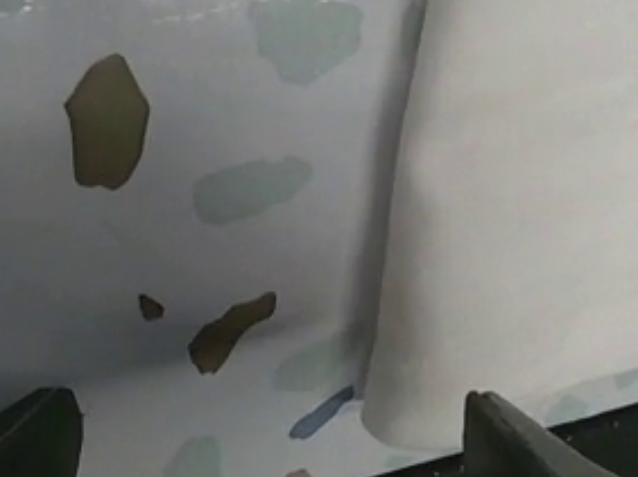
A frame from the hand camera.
Query: Which is the far one, pixel (614, 351) or pixel (494, 177)? Reply in plain English.
Result: Pixel (614, 351).
Query: Estimate the distance between the camera and pixel (263, 301). A rough figure will do. Reply in plain English.
Result: 0.16 metres.
Query: Compute the depth of pixel (473, 335) in camera coordinates. A rough figure will do. Reply in plain English.
Result: It's roughly 0.17 metres from the lens.
Query: Depth estimate for pixel (335, 324), please. A rough figure will do. Reply in plain English.
Result: Somewhere near 0.17 metres.
